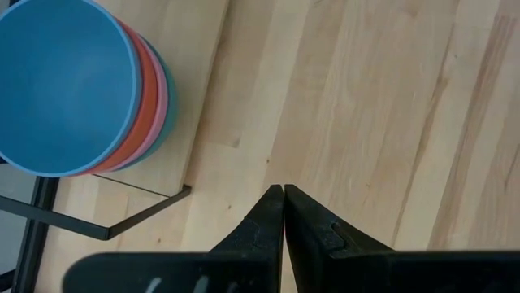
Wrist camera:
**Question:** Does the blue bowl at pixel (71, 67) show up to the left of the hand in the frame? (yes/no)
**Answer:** Yes.

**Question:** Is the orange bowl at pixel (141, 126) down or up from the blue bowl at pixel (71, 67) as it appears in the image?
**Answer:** down

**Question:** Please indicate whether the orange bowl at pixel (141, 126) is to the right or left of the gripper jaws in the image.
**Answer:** left

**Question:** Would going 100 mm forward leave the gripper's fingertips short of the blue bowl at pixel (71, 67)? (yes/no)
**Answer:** Yes.

